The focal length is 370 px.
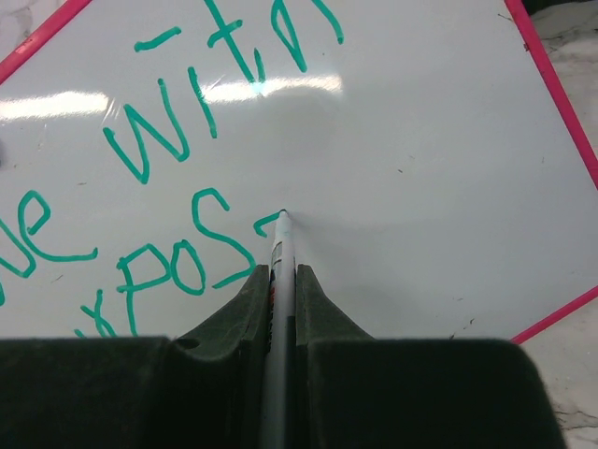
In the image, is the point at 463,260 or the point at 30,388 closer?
the point at 30,388

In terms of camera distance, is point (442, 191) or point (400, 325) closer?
point (442, 191)

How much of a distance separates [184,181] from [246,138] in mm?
37

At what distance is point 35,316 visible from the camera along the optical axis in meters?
0.197

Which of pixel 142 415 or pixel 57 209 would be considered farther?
pixel 57 209

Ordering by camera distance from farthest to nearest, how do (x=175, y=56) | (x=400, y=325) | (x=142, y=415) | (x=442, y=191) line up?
(x=400, y=325) → (x=442, y=191) → (x=175, y=56) → (x=142, y=415)

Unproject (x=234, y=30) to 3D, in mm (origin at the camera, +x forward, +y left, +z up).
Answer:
(160, 30, 86)

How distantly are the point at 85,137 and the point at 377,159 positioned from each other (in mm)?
139

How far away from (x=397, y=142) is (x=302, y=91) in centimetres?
5.1

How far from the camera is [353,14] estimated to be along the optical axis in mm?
159

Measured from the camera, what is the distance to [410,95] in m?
0.170

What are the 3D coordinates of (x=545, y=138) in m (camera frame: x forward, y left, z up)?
(0.178, -0.119, 0.043)

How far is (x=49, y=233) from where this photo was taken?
0.603 ft

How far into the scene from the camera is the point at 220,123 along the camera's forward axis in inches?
6.74

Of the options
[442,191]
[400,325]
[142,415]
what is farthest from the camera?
[400,325]

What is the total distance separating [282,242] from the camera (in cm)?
15.8

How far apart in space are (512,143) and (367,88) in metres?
0.077

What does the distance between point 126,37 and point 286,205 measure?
10.3 centimetres

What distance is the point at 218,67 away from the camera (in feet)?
0.538

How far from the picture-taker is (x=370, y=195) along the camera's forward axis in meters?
0.184

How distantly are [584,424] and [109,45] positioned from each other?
331 mm

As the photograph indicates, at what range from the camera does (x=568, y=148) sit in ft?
0.589

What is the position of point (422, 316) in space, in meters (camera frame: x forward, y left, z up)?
(0.206, -0.068, -0.051)
